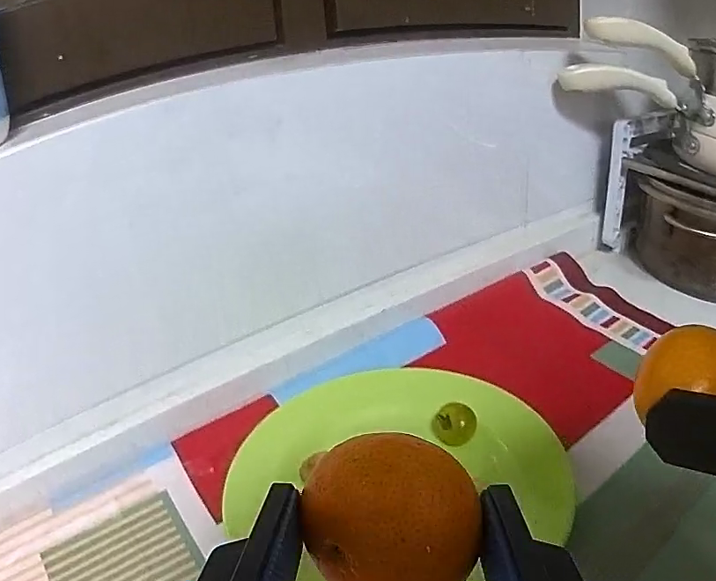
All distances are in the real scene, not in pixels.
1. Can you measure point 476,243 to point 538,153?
11.7 cm
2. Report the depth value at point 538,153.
51.7 cm
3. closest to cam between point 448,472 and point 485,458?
point 448,472
